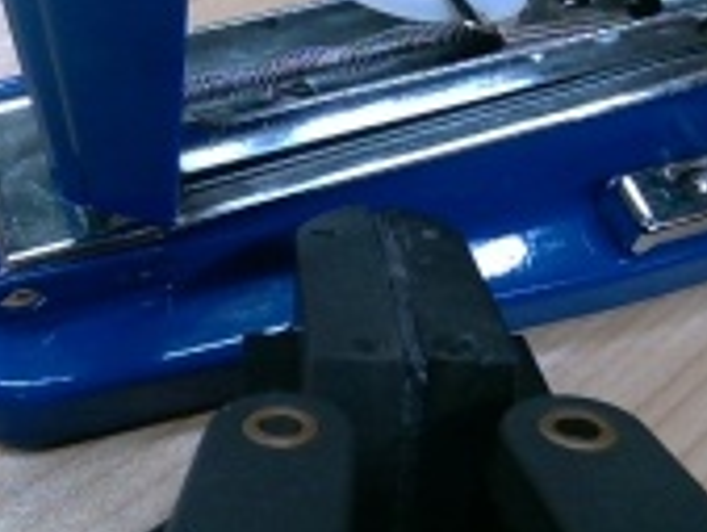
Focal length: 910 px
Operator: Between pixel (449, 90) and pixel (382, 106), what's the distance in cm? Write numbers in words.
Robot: One centimetre.
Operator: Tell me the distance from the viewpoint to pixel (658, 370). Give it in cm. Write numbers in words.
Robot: Twelve centimetres.
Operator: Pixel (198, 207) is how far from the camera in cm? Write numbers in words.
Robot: Ten centimetres.
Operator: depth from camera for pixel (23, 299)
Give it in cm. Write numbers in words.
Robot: Ten centimetres.
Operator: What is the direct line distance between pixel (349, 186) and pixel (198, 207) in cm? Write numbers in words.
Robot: Two centimetres.
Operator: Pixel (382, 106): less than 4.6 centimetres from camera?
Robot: No.
